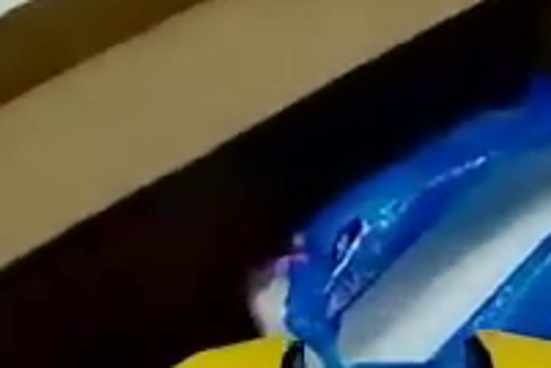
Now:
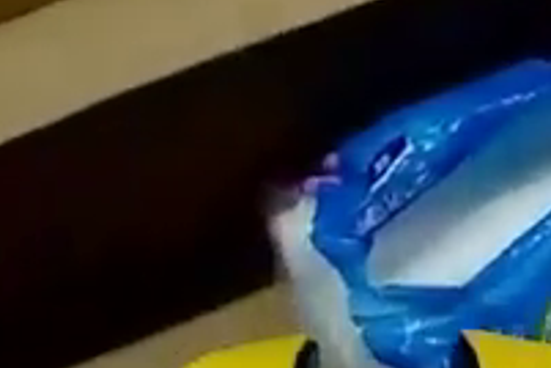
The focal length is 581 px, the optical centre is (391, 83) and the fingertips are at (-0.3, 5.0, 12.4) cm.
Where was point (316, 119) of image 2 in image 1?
[284, 194]
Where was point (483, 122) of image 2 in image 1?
[435, 196]
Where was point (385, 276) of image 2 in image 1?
[355, 354]
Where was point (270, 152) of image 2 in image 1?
[243, 234]
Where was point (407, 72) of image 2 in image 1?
[366, 137]
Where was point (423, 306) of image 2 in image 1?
out of view
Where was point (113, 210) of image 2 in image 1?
[103, 306]
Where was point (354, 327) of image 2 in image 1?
out of view
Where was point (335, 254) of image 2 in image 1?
[308, 336]
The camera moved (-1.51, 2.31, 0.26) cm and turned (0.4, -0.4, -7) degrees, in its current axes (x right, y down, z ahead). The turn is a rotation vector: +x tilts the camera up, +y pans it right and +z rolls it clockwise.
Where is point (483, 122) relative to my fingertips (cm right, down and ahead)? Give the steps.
Match in image 1: (435, 196)
Lens distortion: small
Corrected for the turn = (435, 196) rotated by (-0.4, 0.4, 7) degrees = (425, 205)
Shift in y = 205 - 122 = 83 px
Pixels from centre = 205 - 83 = 122 px
Depth = (focal length * move down - pixels from centre * move ahead) / shift = (581 * 2.31 - 122 * 0.26) / 83 = (1342.11 - 31.72) / 83 = 1310.39 / 83 = 15.8 cm
Right of the camera = (x - centre x) * depth / focal length = (483 - 391) * 15.8 / 581 = 2.5 cm
Down from the camera = (y - centre y) * depth / focal length = (122 - 83) * 15.8 / 581 = 1.1 cm
Offset = (right, down, depth) - fingertips = (2.5, 1.1, 15.8) - (-0.3, 5.0, 12.4) = (2.8, -3.9, 3.4) cm
Is that point where the fingertips would close? no
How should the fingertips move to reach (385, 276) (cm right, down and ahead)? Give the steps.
Match in image 1: (355, 354)
Lens distortion: too large to triangulate
Depth by eye: about 13.9 cm
Right of the camera: about -0.1 cm
Down from the camera: about 4.8 cm
Offset = (right, down, depth) - fingertips = (-0.1, 4.8, 13.9) - (-0.3, 5.0, 12.4) = (0.2, -0.2, 1.5) cm
Is that point where the fingertips would close? maybe
